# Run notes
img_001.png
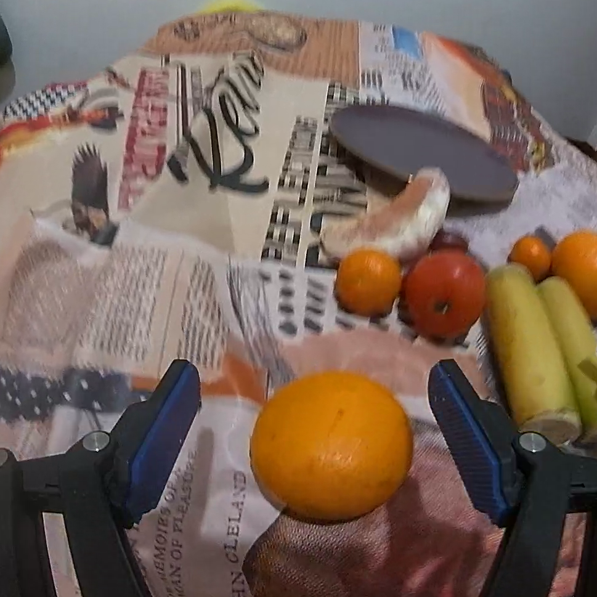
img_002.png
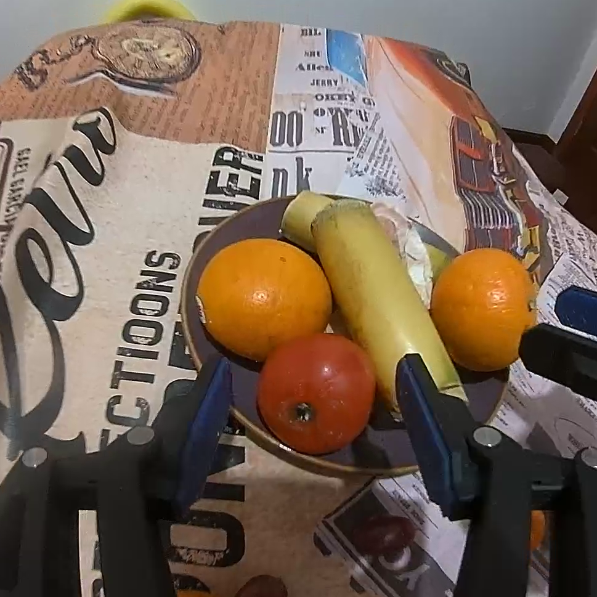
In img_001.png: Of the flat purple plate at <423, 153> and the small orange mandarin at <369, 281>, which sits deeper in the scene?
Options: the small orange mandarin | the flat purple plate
the flat purple plate
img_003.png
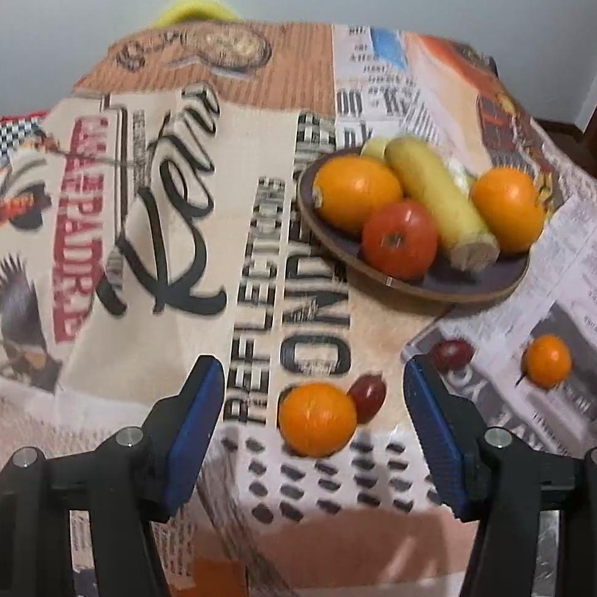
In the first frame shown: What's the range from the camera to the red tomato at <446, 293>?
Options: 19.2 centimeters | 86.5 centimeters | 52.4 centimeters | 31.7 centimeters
19.2 centimeters
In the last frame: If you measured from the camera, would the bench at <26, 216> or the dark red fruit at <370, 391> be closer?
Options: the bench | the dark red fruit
the dark red fruit
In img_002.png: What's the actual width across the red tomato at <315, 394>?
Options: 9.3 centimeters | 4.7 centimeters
4.7 centimeters
